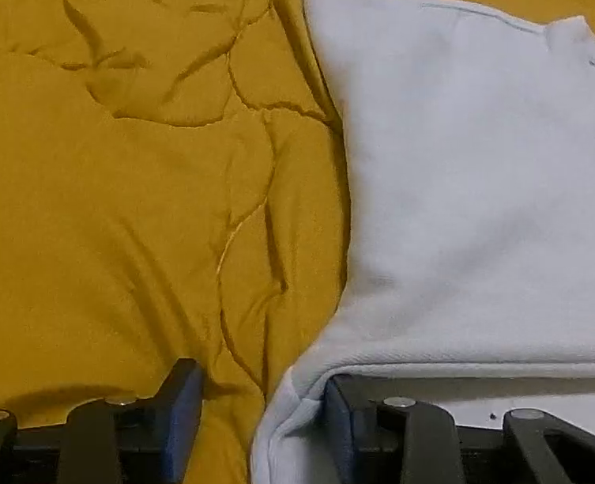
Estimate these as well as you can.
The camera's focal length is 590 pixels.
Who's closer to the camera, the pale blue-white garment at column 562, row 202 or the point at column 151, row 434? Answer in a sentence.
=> In this photo, of the pale blue-white garment at column 562, row 202 and the point at column 151, row 434, the one closer to the camera is the point at column 151, row 434.
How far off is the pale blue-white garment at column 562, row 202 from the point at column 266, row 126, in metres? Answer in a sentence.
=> The real-world distance between the point at column 266, row 126 and the pale blue-white garment at column 562, row 202 is approximately 0.129 m.
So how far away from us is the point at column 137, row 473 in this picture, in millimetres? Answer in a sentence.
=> From the viewpoint of this photo, the point at column 137, row 473 is 98 mm away.
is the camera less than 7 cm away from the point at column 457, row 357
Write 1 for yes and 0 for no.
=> 0
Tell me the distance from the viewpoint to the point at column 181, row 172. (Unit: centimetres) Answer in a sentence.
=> In camera coordinates, the point at column 181, row 172 has a depth of 19.0 cm.
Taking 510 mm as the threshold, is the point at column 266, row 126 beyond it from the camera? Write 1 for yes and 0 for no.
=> 0
